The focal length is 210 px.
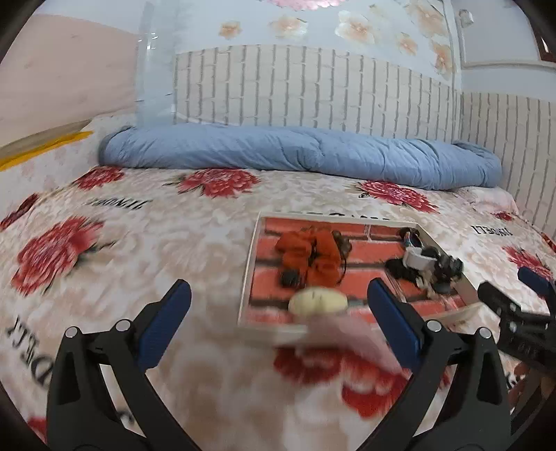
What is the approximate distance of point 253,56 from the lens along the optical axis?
899 millimetres

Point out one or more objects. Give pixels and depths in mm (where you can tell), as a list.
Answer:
- yellow strip [41,148]
- rolled blue quilt [295,152]: 727 mm
- shallow tray [250,264]: 258 mm
- white brick-pattern wall [313,90]: 982 mm

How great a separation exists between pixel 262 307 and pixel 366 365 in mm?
132

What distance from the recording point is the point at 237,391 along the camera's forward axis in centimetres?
14.0

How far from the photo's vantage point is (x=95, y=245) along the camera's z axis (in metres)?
0.285

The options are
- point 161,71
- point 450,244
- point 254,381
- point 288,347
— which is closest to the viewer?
point 254,381

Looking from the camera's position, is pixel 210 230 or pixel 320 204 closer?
pixel 210 230

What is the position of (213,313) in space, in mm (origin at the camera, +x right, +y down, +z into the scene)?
(-72, 104, 217)

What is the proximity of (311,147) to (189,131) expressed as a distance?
50.2 centimetres

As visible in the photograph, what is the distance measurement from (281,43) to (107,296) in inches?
49.77

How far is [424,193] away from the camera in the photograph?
27.09 inches

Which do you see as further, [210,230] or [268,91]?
[268,91]

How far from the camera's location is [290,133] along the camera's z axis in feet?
2.534

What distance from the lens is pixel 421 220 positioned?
43.9 centimetres

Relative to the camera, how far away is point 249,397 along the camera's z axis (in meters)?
0.136

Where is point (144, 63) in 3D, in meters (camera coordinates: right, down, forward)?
(-0.807, -0.951, 0.840)

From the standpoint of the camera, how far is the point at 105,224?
1.137 feet

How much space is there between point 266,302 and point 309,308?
2.83 inches
